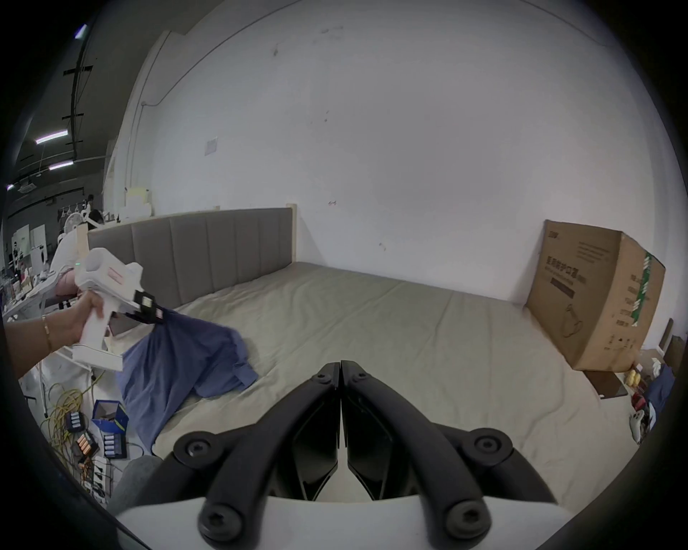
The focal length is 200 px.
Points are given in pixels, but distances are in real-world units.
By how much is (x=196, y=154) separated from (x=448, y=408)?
9.094 feet

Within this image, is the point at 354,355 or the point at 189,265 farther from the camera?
the point at 189,265

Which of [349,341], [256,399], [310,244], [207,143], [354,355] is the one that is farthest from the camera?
[207,143]

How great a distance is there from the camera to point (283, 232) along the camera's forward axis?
119.9 centimetres

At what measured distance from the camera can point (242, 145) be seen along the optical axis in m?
1.330

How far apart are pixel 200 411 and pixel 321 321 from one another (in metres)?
0.452

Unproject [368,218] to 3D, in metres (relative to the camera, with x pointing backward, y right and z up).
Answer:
(-1.132, 0.142, 0.329)

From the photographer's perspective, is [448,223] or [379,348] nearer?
[379,348]

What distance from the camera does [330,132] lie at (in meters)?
1.058

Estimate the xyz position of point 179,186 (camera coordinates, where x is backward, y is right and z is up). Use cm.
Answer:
(-187.3, -209.7, 113.7)

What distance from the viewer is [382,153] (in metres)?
0.990

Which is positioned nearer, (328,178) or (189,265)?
(189,265)

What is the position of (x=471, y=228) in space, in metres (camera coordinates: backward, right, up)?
(-0.920, 0.670, 0.247)

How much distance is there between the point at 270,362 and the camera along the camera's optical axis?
46.0cm

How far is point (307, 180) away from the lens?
1210mm

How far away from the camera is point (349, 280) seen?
105.2cm

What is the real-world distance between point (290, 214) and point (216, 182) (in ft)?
3.425

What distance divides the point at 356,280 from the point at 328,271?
0.715 feet

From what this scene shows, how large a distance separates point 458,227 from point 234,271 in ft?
3.804

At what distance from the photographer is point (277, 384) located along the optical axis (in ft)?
1.303

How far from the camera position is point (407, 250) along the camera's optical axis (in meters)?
1.094

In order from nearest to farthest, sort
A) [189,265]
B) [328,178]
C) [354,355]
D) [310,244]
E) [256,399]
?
[256,399], [354,355], [189,265], [328,178], [310,244]

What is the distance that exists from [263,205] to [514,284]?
1742mm
